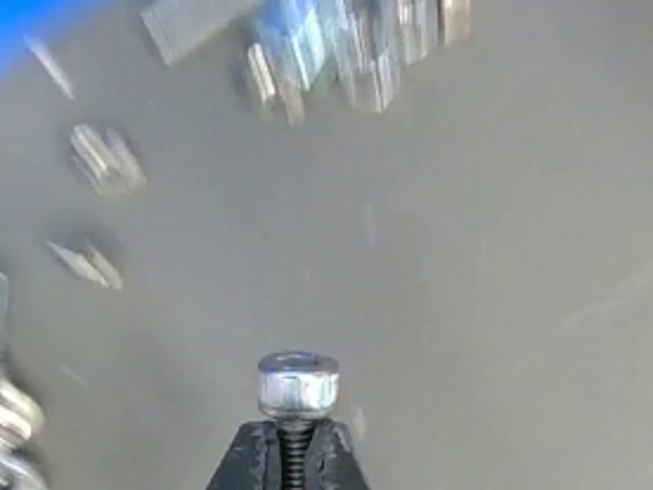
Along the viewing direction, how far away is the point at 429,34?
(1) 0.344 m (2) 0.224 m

2

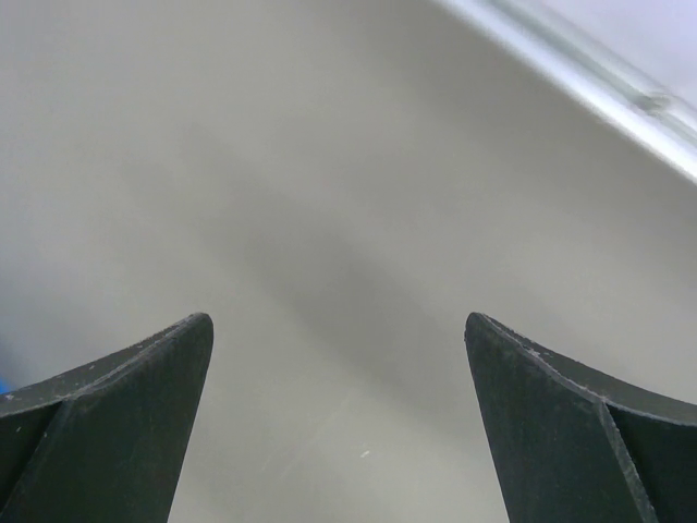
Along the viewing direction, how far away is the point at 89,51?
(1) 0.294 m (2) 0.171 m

1

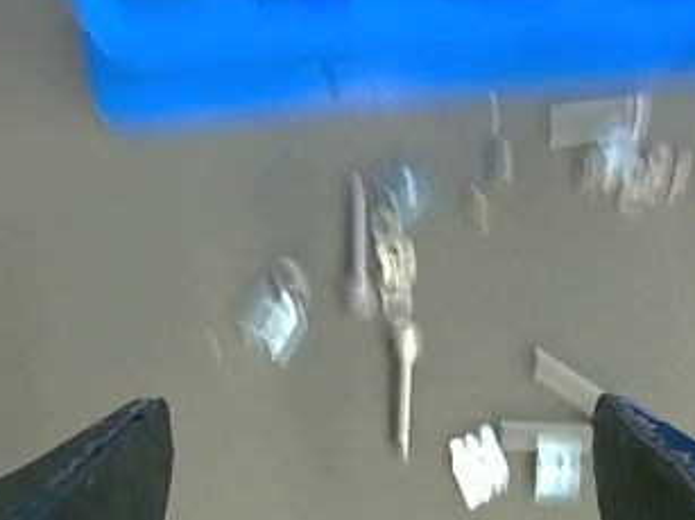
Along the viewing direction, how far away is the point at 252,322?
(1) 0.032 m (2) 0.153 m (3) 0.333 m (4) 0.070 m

3

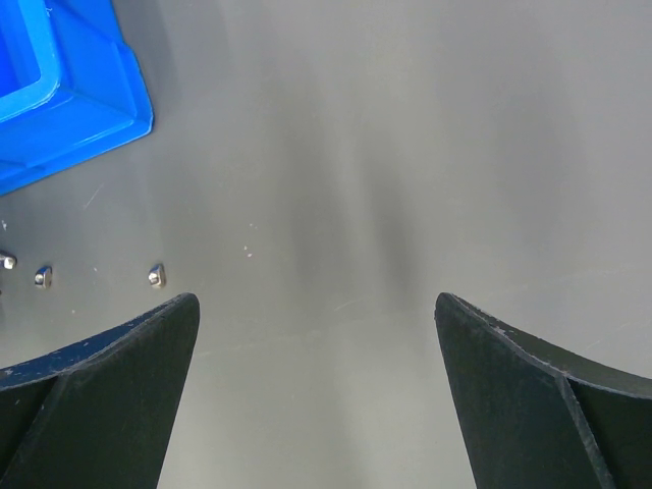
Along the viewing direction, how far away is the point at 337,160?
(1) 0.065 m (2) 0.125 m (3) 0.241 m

3

